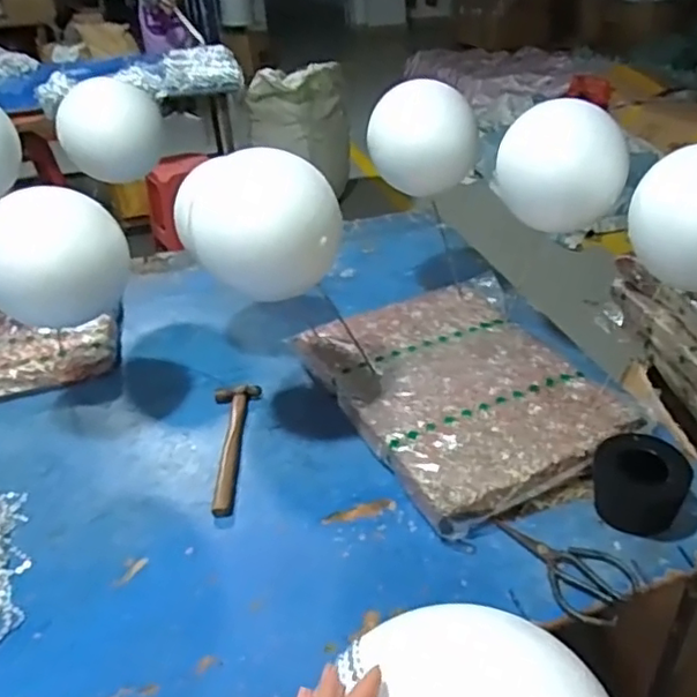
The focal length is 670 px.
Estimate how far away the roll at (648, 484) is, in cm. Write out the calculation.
Opposite edges: (642, 434), (642, 536)
True size across the view ≈ 13.2 cm
Size in the image = 536 − 434 = 102 px
Distance from the camera = focal length × true size ÷ size in the image = 670 × 13.2 ÷ 102 = 86.7 cm
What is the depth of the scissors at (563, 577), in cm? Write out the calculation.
Opposite edges: (496, 526), (635, 573)
True size across the view ≈ 17.3 cm
Size in the image = √((635 − 496)² + (573 − 526)²) = 147 px
Distance from the camera = focal length × true size ÷ size in the image = 670 × 17.3 ÷ 147 = 78.9 cm
